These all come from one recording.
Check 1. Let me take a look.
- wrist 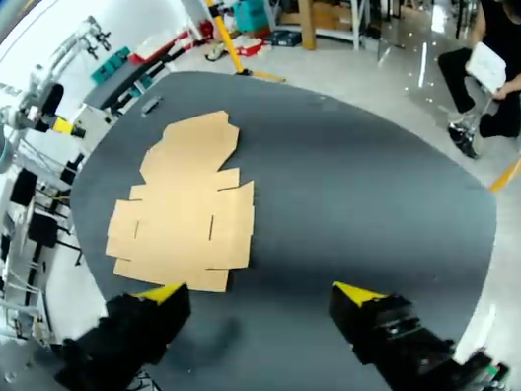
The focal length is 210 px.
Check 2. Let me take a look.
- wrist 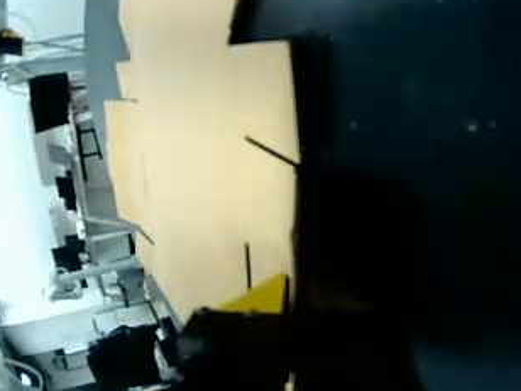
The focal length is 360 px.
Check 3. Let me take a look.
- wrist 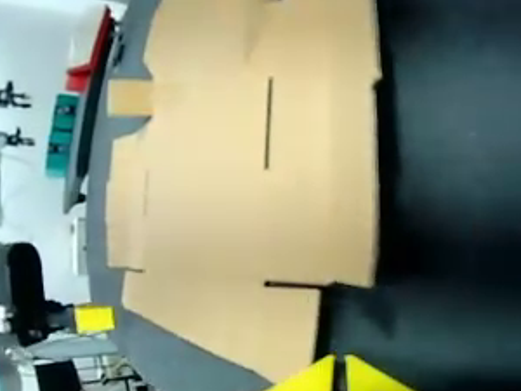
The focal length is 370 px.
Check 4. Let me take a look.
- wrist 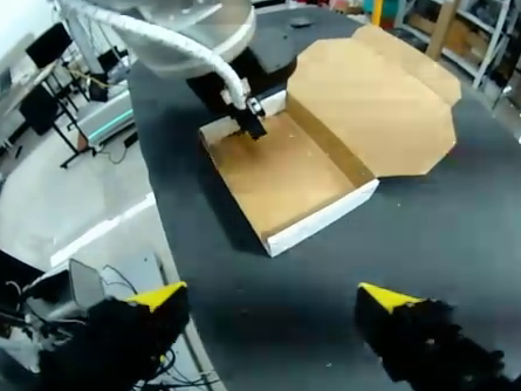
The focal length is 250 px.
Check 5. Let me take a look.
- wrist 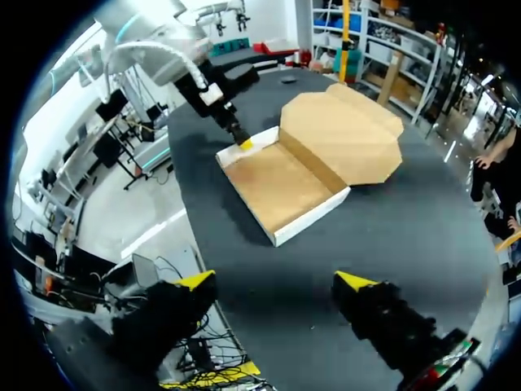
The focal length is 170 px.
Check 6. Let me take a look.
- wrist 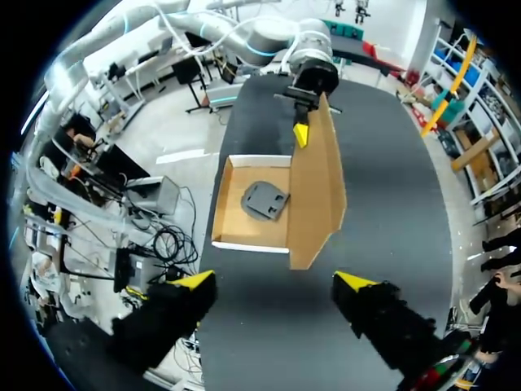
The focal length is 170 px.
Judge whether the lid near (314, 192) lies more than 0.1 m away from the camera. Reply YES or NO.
YES

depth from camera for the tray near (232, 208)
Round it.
0.37 m

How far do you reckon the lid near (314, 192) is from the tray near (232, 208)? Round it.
0.21 m

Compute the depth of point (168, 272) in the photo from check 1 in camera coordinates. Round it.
0.33 m

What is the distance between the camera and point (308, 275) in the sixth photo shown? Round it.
0.31 m

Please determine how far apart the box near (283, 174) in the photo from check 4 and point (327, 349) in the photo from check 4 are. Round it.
0.22 m

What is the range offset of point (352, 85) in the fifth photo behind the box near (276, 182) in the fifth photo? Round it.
1.60 m

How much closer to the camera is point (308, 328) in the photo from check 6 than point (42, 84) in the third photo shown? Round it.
2.52 m

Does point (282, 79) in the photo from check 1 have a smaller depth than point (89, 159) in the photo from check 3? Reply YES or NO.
NO

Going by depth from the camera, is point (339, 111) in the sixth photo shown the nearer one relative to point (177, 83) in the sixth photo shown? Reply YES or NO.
YES

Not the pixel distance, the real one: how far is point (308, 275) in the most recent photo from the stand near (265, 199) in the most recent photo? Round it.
0.18 m

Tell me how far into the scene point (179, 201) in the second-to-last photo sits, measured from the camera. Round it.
1.26 m

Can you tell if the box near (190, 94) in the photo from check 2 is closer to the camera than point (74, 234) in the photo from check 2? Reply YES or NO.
YES

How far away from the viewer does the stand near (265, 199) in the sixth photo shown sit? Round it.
0.35 m

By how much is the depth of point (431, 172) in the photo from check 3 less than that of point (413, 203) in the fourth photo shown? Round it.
0.18 m

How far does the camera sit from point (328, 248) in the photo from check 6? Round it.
0.33 m

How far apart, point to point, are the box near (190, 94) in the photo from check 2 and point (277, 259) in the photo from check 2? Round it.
0.10 m

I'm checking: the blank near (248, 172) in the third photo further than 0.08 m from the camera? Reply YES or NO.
YES

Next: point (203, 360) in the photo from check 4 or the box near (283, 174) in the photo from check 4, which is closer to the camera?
The box near (283, 174) in the photo from check 4

